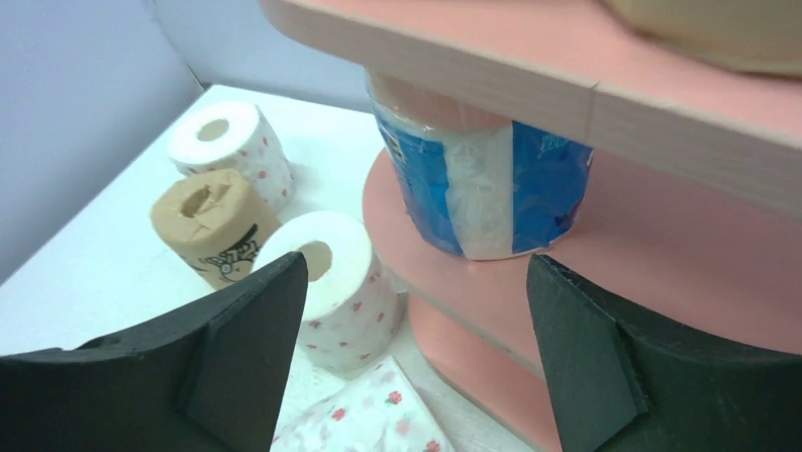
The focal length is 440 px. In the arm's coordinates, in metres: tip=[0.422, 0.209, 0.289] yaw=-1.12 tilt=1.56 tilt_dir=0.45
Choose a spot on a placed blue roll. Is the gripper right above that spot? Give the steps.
Placed blue roll: pixel (492, 183)
Spot straight below the gripper: (449, 361)
Offset right in the picture ≈ 0.030 m
Offset up in the picture ≈ 0.051 m
Picture right, in the arm's axes = (cos(yaw), sin(yaw)) = (cos(-1.12), sin(-1.12)) = (0.436, -0.900)
Picture up, in the arm's axes = (-sin(yaw), cos(yaw)) = (0.900, 0.436)
Move = offset right * picture right + offset up * picture up = 0.030 * (0.436, -0.900) + 0.051 * (0.900, 0.436) = (0.059, -0.005) m
Target = tip + move = (0.422, 0.209) + (0.059, -0.005) = (0.481, 0.204) m
Distance to move = sqrt(0.059^2 + (-0.005)^2) = 0.059 m
Lined up (within 0.02 m)? 0.059 >= 0.02, so no
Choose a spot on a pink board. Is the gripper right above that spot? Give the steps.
Pink board: pixel (741, 272)
Spot straight below the gripper: (449, 361)
Offset right in the picture ≈ 0.152 m
Offset up in the picture ≈ 0.034 m
Picture right, in the arm's axes = (cos(yaw), sin(yaw)) = (cos(-1.12), sin(-1.12)) = (0.436, -0.900)
Picture up, in the arm's axes = (-sin(yaw), cos(yaw)) = (0.900, 0.436)
Move = offset right * picture right + offset up * picture up = 0.152 * (0.436, -0.900) + 0.034 * (0.900, 0.436) = (0.097, -0.122) m
Target = tip + move = (0.422, 0.209) + (0.097, -0.122) = (0.519, 0.087) m
Distance to move = sqrt(0.097^2 + (-0.122)^2) = 0.156 m
Lined up (within 0.02 m)? 0.156 >= 0.02, so no
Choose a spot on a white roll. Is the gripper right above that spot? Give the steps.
White roll: pixel (224, 138)
Spot straight below the gripper: (449, 361)
Offset right in the picture ≈ -0.255 m
Offset up in the picture ≈ 0.299 m
Picture right, in the arm's axes = (cos(yaw), sin(yaw)) = (cos(-1.12), sin(-1.12)) = (0.436, -0.900)
Picture up, in the arm's axes = (-sin(yaw), cos(yaw)) = (0.900, 0.436)
Move = offset right * picture right + offset up * picture up = -0.255 * (0.436, -0.900) + 0.299 * (0.900, 0.436) = (0.158, 0.360) m
Target = tip + move = (0.422, 0.209) + (0.158, 0.360) = (0.580, 0.569) m
Distance to move = sqrt(0.158^2 + 0.360^2) = 0.393 m
Lined up (within 0.02 m)? 0.393 >= 0.02, so no
